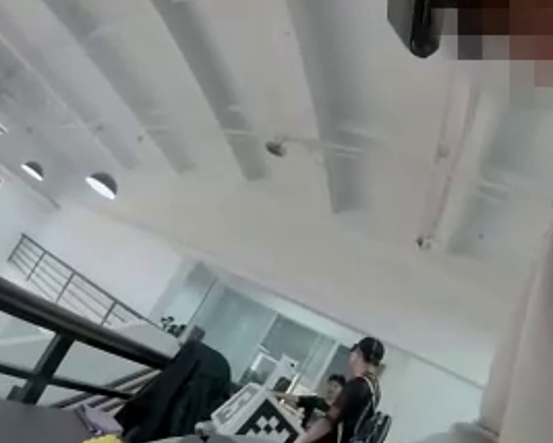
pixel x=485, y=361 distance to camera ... 299 centimeters.
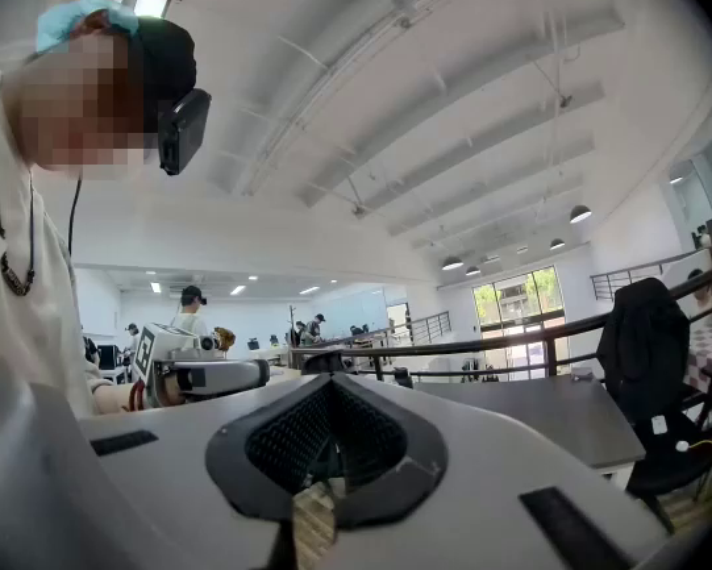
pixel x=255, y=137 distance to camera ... 186 centimeters.
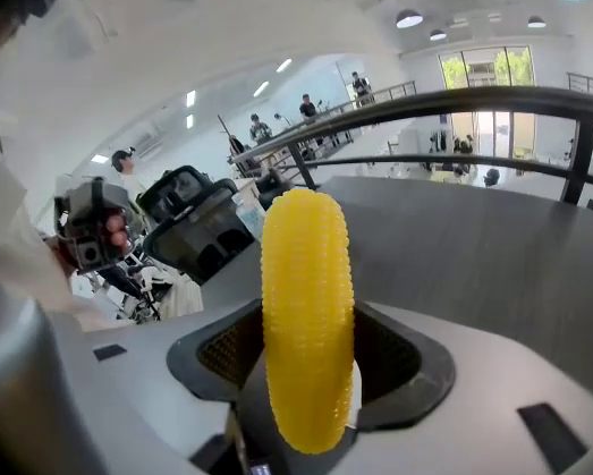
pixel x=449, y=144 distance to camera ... 445 centimeters.
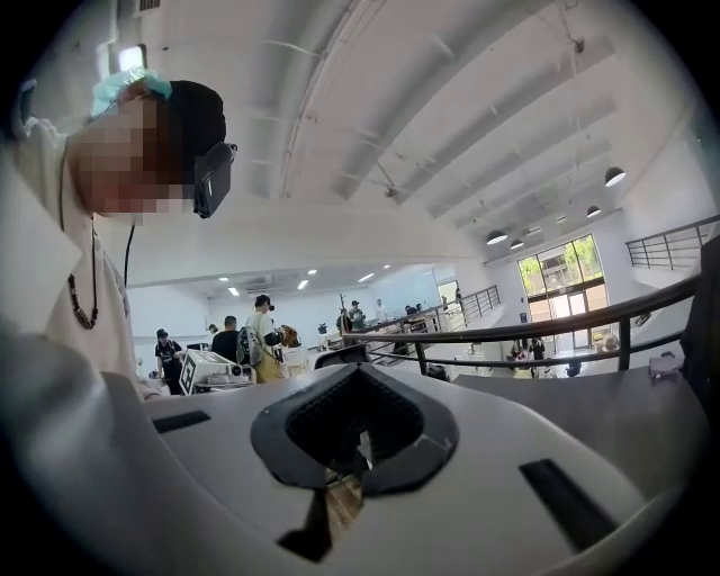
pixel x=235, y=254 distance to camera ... 223 centimeters.
